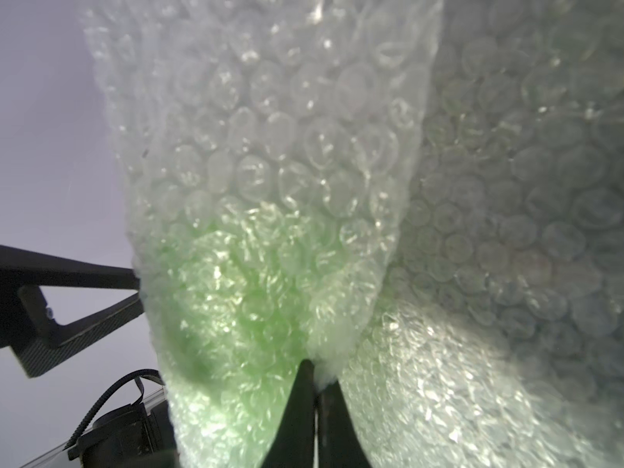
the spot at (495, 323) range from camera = 94 millimeters
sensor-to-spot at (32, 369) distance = 120 millimeters
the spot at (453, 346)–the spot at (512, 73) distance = 90 millimeters
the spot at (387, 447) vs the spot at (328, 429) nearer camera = The spot at (328, 429)
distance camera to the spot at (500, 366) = 96 millimeters
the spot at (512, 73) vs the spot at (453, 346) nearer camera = The spot at (512, 73)
